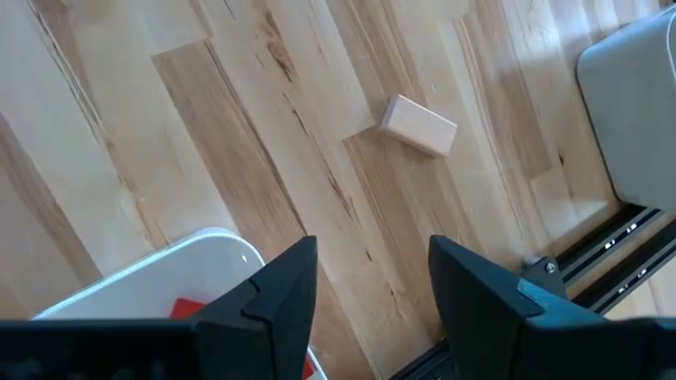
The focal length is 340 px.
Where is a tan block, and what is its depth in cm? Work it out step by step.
Position in the image: (419, 126)
Edge pixels: (385, 109), (452, 143)
Span in the image = sqrt((452 - 385)^2 + (143 - 109)^2) = 75 px
Actual span ≈ 6.5 cm
Depth = focal length * actual span / span in the image = 340 * 6.5 / 75 = 29.5 cm
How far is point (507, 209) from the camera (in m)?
0.33
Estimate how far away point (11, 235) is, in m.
0.20
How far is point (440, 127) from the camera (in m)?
0.29
